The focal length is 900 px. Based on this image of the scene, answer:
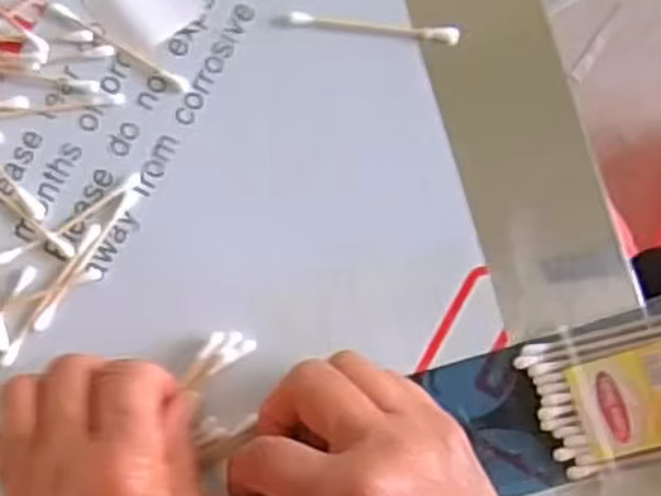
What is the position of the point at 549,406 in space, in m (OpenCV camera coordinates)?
(0.089, 0.066, 0.374)

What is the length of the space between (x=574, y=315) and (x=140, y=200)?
0.627 ft

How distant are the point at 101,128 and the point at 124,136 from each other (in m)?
0.011

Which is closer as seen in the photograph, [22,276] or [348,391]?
[348,391]

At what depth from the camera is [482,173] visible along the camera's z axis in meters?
0.398

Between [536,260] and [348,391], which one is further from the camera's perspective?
[536,260]

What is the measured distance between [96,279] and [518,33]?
211 mm

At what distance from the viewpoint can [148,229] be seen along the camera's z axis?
396mm

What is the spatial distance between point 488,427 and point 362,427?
7.1cm

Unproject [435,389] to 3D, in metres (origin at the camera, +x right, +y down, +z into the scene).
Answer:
(0.044, 0.060, 0.381)

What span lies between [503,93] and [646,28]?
571 mm

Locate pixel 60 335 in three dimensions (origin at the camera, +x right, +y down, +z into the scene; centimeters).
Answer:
(-11.8, 3.9, 38.4)

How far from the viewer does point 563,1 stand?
88.8cm

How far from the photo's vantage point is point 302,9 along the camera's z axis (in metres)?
0.413

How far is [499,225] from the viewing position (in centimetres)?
39.4

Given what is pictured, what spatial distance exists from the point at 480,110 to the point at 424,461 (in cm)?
15.8

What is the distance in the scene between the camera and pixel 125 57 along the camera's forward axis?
0.406 m

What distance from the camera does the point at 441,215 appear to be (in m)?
0.395

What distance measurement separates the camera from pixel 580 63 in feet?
2.912

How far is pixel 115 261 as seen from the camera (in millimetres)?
392
